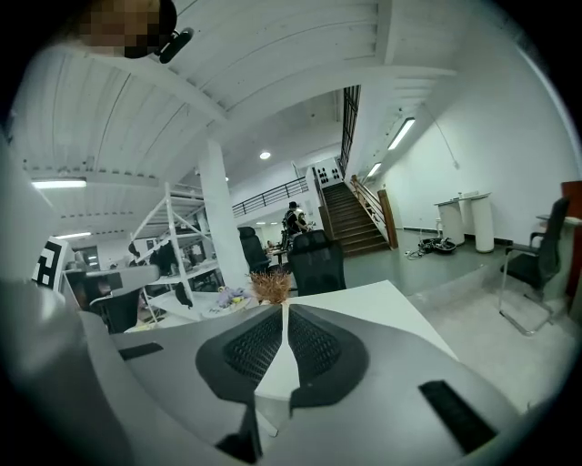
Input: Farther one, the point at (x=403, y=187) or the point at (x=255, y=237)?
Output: The point at (x=403, y=187)
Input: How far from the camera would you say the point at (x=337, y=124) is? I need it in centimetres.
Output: About 501 centimetres
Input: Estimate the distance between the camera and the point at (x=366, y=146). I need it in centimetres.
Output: About 274 centimetres
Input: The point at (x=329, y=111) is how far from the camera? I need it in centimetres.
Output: About 428 centimetres
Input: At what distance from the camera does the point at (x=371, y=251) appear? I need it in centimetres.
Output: About 270 centimetres
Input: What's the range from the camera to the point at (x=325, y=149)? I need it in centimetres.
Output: About 603 centimetres
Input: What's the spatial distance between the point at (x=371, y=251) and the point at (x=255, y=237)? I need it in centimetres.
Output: About 242 centimetres
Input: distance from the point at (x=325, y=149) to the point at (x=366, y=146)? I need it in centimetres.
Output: About 389 centimetres
